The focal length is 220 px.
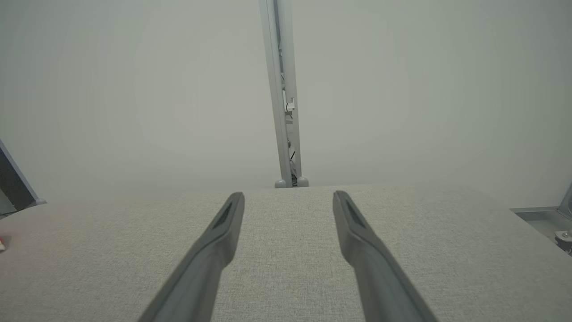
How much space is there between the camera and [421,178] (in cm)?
71.3

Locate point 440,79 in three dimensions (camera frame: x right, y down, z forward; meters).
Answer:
(0.420, -0.269, 0.582)

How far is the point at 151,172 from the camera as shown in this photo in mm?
753

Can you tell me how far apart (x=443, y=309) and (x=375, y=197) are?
20.8 cm

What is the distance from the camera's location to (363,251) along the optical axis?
7.4 cm

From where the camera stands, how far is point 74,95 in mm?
642

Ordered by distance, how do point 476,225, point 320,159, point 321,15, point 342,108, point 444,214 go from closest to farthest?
point 476,225 → point 444,214 → point 321,15 → point 342,108 → point 320,159

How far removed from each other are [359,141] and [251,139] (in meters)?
0.336

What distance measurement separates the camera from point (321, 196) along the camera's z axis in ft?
1.335

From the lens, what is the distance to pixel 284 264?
0.854ft

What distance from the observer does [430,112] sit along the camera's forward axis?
0.622 meters

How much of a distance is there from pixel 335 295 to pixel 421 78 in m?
0.620

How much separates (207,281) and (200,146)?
2.307 ft

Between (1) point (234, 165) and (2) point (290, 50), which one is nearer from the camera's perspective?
(2) point (290, 50)

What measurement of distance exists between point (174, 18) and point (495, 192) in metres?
1.114

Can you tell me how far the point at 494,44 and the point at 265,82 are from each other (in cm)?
60.5

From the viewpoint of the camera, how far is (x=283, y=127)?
676 millimetres

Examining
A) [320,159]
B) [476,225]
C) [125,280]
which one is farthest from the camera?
[320,159]

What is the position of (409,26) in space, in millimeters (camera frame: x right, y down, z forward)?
(309, -381, 534)

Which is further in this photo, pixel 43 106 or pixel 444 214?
pixel 43 106

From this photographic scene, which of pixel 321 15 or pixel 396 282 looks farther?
pixel 321 15

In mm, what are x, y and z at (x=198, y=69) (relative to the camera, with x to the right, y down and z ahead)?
(-244, -303, 609)

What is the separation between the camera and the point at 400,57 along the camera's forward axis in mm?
567
